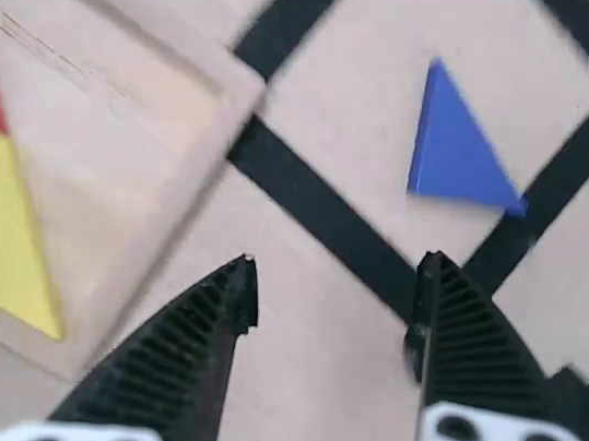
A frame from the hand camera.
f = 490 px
In camera coordinates, pixel (494, 283) has a depth of 20.0 cm.
From where the picture was taken, pixel (249, 21) is about 17.5 cm away.
Pixel (538, 109) lies at roughly 19.5 cm from the camera.
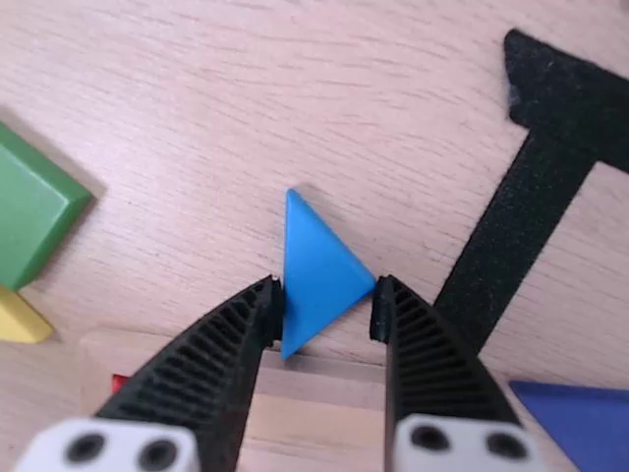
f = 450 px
In camera coordinates, the light blue triangle near (316, 265) has a depth of 11.8 cm.
From where the picture was taken, pixel (28, 413) is about 14.9 cm away.
Pixel (401, 271) lies at roughly 12.3 cm from the camera.
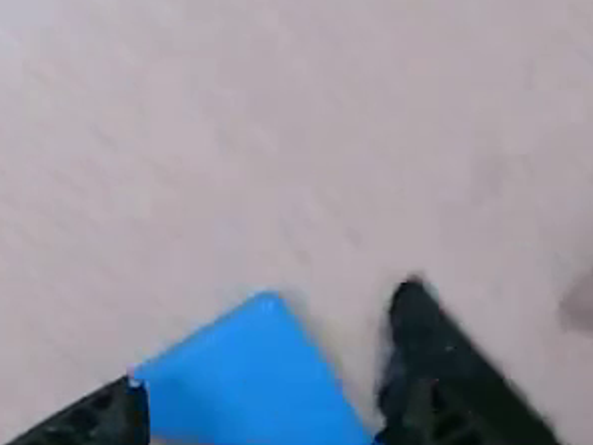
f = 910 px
In camera coordinates, the light blue triangle near (255, 383) has a depth of 13.6 cm.
From where the picture was taken, pixel (443, 259) is about 14.7 cm away.
Pixel (119, 239) lies at roughly 13.6 cm from the camera.
